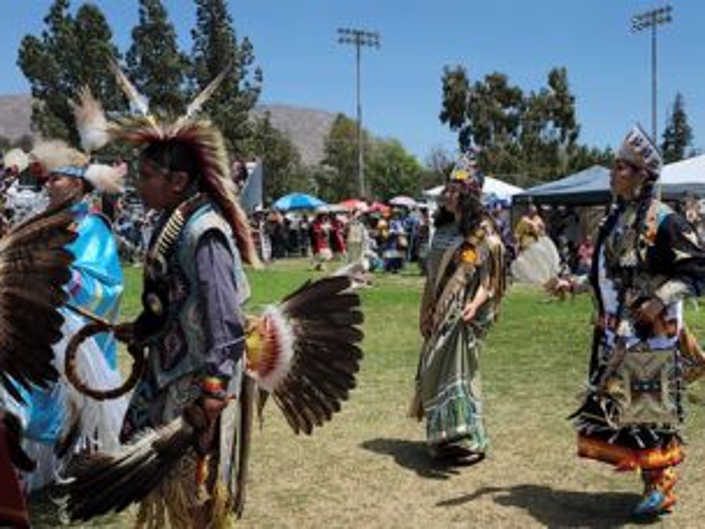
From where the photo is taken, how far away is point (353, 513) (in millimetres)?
4173

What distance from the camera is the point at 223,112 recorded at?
167 ft

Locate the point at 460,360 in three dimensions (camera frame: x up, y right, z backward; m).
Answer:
(-0.58, 0.66, -4.91)

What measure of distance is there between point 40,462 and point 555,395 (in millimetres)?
4138

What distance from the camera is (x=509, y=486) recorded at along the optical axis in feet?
15.1

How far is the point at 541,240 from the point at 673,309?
3.42 feet

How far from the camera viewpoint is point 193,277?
2718 mm

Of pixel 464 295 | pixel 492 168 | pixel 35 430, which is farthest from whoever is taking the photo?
pixel 492 168

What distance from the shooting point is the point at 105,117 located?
3342mm

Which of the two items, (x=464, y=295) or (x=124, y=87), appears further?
(x=464, y=295)

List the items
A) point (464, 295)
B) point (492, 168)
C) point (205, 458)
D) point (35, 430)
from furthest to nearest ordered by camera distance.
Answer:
1. point (492, 168)
2. point (464, 295)
3. point (35, 430)
4. point (205, 458)

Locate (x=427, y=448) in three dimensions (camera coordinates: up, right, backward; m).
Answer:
(-1.18, 0.49, -5.21)

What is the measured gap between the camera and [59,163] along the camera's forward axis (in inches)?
166

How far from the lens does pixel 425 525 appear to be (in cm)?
403

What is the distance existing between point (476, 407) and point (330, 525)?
1.34 m

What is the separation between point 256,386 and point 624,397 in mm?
1904

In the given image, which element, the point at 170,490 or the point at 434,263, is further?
the point at 434,263

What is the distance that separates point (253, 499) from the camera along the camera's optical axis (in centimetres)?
435

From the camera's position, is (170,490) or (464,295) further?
(464,295)

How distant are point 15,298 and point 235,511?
1.08 m

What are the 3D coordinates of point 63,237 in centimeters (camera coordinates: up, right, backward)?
(9, -100, -286)

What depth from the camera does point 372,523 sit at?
13.3 ft

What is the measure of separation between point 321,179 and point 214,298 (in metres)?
74.5
